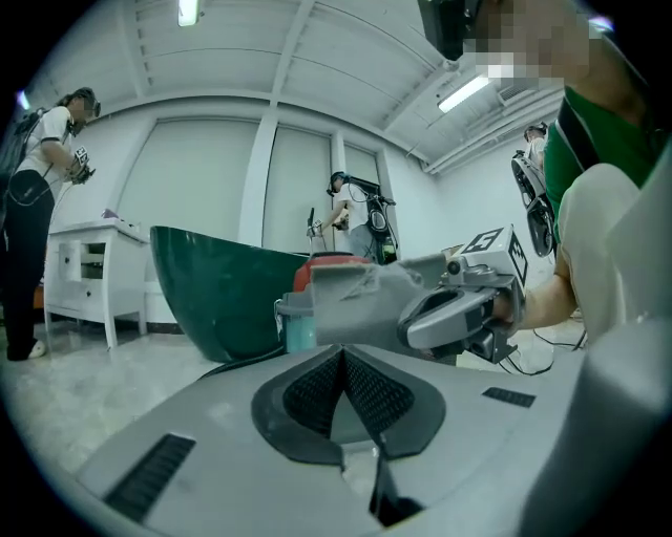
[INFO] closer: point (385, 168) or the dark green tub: The dark green tub
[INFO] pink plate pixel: Pink plate not visible
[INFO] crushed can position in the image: No crushed can in this image
